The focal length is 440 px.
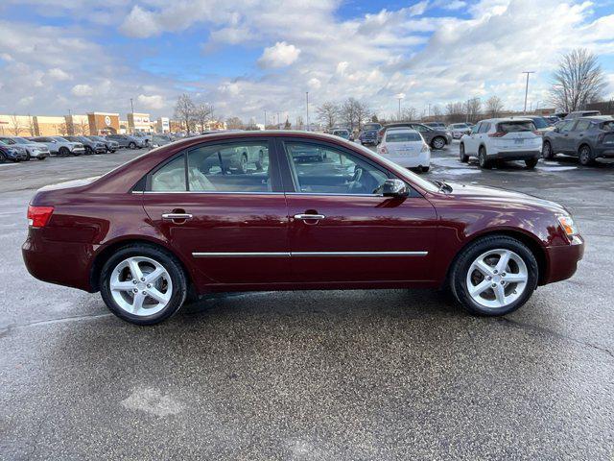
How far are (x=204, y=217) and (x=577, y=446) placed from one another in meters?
2.82

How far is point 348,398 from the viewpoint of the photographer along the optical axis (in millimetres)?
2711

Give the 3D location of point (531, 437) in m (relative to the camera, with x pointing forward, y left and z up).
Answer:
(2.33, -1.20, -1.11)

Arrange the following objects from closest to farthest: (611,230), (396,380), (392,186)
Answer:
1. (396,380)
2. (392,186)
3. (611,230)

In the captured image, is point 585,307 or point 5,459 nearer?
point 5,459

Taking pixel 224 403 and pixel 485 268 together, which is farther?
pixel 485 268

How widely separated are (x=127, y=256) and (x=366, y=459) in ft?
8.10

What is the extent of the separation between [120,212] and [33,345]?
4.11 feet

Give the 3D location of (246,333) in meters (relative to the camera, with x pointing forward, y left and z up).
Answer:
(3.59, 0.50, -0.85)

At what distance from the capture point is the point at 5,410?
2660 millimetres

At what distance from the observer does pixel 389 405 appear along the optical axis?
8.63 ft

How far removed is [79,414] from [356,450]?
1.65m

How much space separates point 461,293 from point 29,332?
3687 mm

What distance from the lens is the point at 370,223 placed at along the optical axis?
11.6ft

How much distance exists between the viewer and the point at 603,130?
1500cm

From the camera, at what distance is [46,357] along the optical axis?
10.7 ft

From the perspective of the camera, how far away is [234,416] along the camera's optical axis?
2.56m

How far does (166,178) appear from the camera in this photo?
3641mm

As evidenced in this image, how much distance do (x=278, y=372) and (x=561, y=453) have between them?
1699 millimetres

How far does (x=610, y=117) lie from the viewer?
15.5 metres

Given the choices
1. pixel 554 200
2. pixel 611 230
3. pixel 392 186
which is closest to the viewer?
pixel 392 186

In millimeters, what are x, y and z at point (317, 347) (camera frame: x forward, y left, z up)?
(3340, -77, -893)

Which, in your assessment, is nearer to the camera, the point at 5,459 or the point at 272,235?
the point at 5,459
